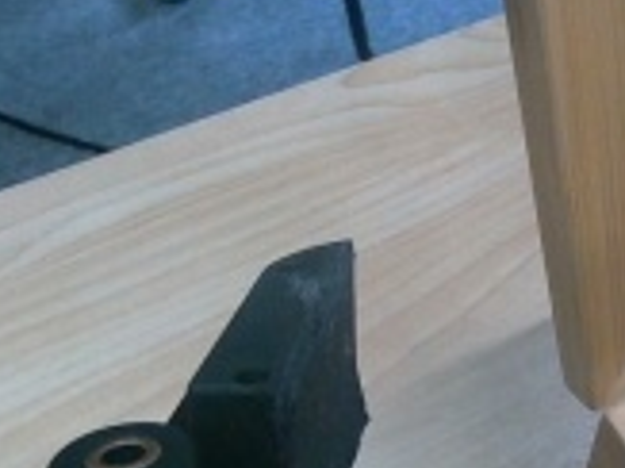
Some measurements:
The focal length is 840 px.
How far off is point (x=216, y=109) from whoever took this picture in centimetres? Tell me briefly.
Roughly 125.3 cm from the viewpoint.
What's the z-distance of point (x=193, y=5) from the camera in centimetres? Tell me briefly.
Roughly 141.4 cm.
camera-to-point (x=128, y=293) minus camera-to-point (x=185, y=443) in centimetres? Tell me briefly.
21.4 cm, approximately.
